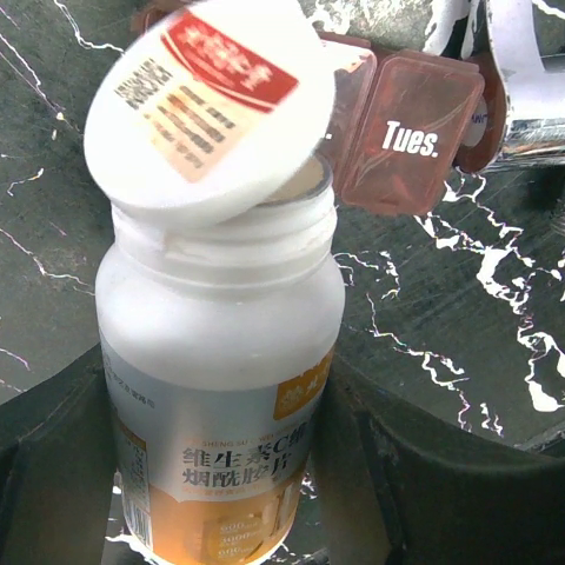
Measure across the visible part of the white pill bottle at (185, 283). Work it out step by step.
True size: about 4.5 cm
Edge pixels: (95, 288), (341, 276)
Size in pixels = sqrt((341 - 95)^2 + (288 - 276)^2) = 246 px
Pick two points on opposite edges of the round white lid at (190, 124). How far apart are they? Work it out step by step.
True size: about 3.9 cm
Edge pixels: (99, 186), (319, 39)
Size in pixels = sqrt((319 - 99)^2 + (186 - 39)^2) = 265 px
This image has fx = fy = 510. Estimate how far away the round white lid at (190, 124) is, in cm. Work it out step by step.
Distance from the camera = focal length * true size / size in pixels = 510 * 3.9 / 265 = 7.5 cm
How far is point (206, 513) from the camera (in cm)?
10.9
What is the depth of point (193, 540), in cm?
11.5
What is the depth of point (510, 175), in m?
0.162
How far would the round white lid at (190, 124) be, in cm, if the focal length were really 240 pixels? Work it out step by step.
Distance from the camera = focal length * true size / size in pixels = 240 * 3.9 / 265 = 3.5 cm
